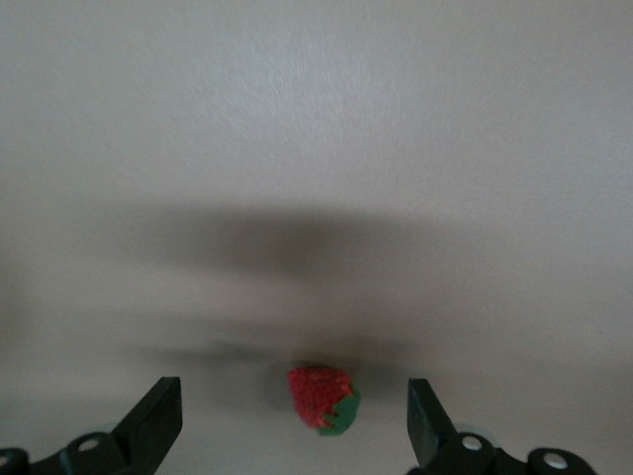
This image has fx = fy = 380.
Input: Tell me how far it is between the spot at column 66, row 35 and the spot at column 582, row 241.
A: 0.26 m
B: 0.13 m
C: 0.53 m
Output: A: 0.26 m
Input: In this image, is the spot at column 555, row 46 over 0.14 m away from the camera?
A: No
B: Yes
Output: B: Yes
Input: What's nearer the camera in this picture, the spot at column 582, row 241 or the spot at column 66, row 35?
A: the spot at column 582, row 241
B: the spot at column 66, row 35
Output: B: the spot at column 66, row 35
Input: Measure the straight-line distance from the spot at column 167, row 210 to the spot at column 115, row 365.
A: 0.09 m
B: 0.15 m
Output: A: 0.09 m
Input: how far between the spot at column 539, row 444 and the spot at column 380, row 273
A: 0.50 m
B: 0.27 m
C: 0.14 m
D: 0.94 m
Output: C: 0.14 m
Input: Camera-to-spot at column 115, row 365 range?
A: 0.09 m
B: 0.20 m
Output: B: 0.20 m
